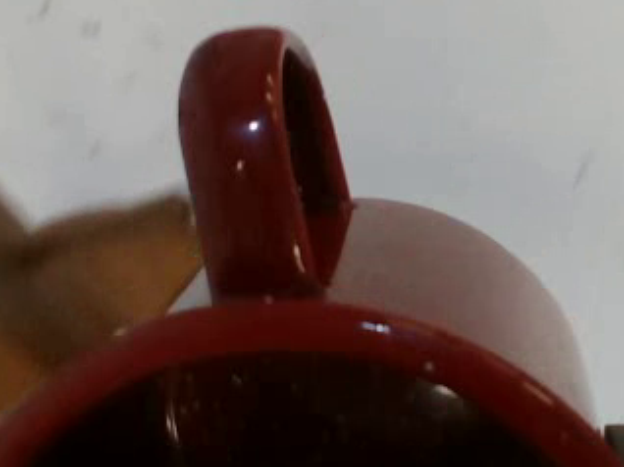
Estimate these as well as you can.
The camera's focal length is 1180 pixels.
(1) Does pixel (x=495, y=81) appear closer to the camera than pixel (x=106, y=358) in this picture?
Solution: no
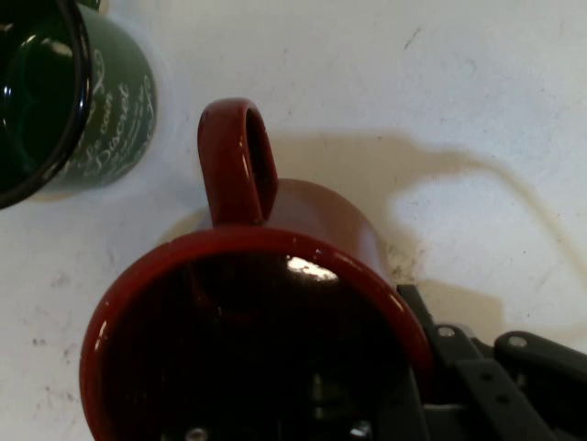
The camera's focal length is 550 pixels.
(2) Does pixel (x=570, y=274) appear closer to the camera than pixel (x=88, y=128) in this picture?
Solution: no
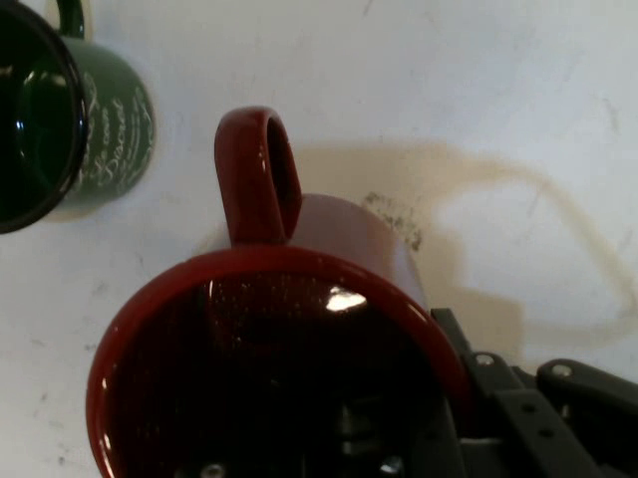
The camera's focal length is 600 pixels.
(3) Does the green mug seen at (x=96, y=138) appear closer to the camera than pixel (x=24, y=67) in this picture?
Solution: yes
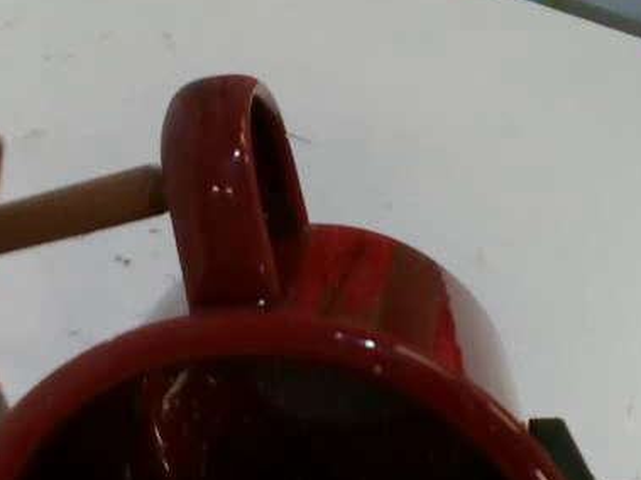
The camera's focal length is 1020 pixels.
(4) Does pixel (x=636, y=151) appear closer to the camera than pixel (x=109, y=222) in this picture?
Solution: no
